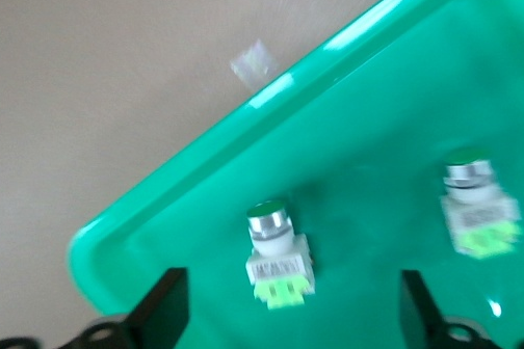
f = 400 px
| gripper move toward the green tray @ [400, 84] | 61 millimetres to the right; 83 millimetres up; 96 millimetres forward |
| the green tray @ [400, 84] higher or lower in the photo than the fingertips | higher |
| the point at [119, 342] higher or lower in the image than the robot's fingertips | lower |
